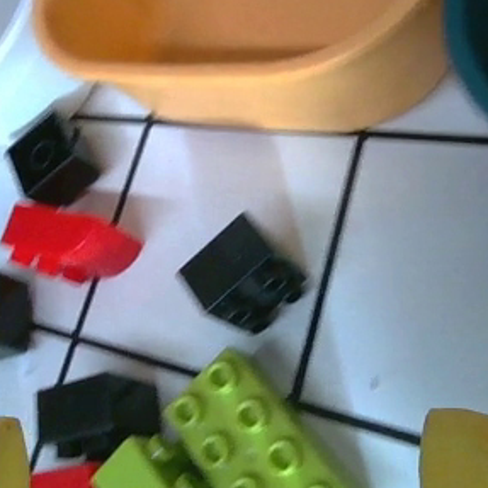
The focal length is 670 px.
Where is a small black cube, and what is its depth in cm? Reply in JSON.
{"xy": [237, 278], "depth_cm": 21.5}
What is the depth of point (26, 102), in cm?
29.5
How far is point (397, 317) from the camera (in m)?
0.217
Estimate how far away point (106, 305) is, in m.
0.276
